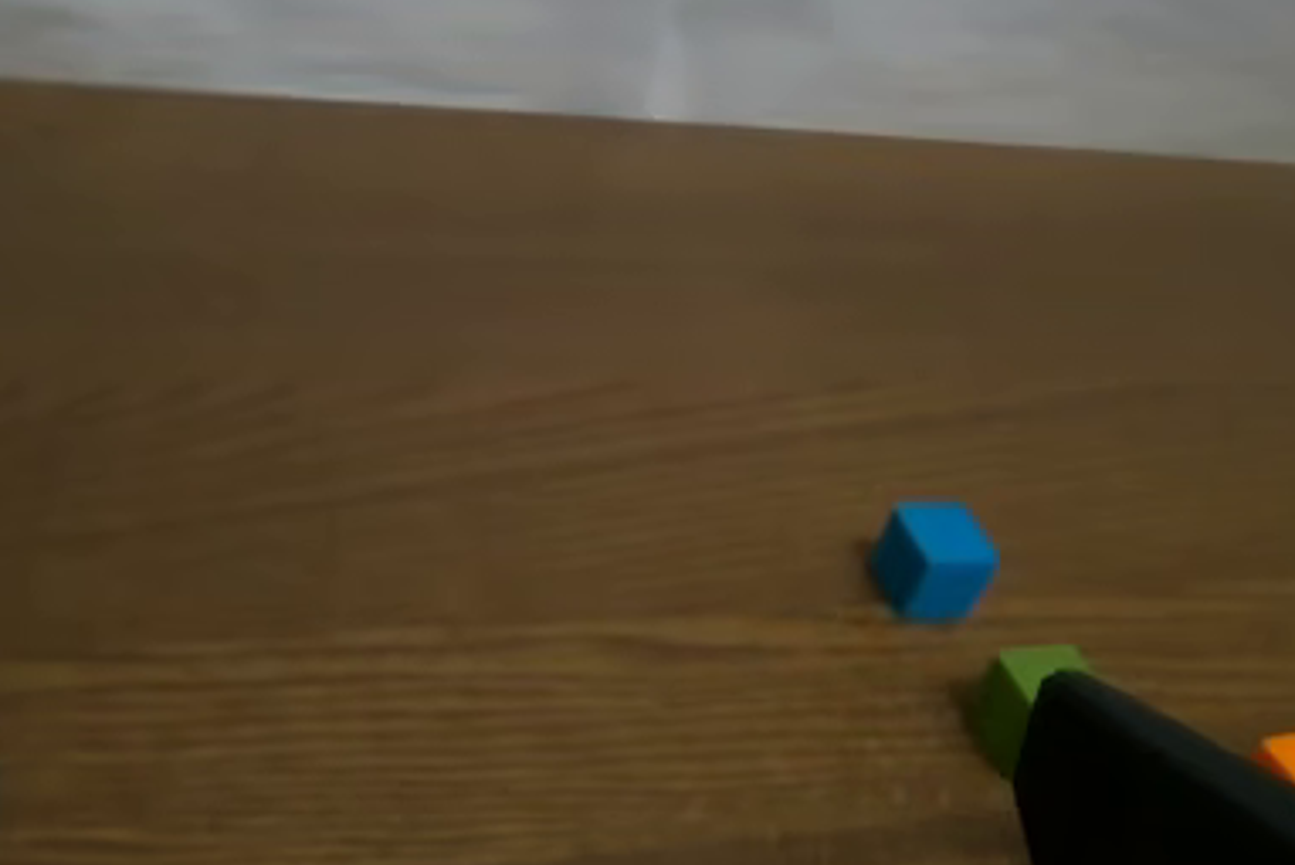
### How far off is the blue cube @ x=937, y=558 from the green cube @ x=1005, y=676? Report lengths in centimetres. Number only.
4.3

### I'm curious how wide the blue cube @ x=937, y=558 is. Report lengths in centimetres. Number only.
3.7

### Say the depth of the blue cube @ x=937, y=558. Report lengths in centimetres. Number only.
34.4

